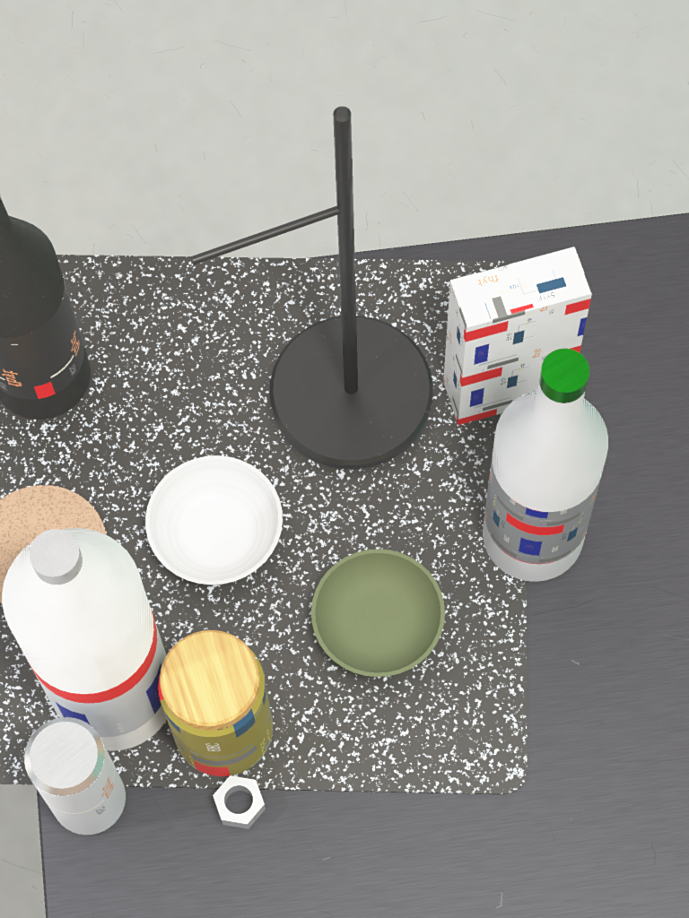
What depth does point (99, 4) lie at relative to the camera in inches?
108.31

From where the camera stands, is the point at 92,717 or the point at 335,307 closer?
the point at 92,717

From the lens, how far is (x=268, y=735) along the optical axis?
1.52m

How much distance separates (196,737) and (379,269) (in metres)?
0.44

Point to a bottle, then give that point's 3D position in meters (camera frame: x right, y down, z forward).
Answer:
[88,633], at (-0.158, 0.108, 1.320)

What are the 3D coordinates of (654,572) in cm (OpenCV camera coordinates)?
(23.1, 8.5, 159.3)

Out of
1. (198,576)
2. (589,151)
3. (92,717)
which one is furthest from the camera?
(589,151)

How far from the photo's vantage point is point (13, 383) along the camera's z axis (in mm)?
1582

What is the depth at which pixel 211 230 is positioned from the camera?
2628 mm

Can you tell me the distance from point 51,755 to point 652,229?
64.6 centimetres

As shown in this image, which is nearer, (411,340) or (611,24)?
(411,340)

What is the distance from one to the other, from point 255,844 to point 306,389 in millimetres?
348

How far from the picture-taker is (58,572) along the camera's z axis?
1.27m

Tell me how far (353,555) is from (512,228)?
44.28 inches

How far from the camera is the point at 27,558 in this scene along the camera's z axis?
132.4 cm

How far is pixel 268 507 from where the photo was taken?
5.240 feet

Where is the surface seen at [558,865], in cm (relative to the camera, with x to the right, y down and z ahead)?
(15.2, 28.8, 151.4)

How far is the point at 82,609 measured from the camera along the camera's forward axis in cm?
130.6
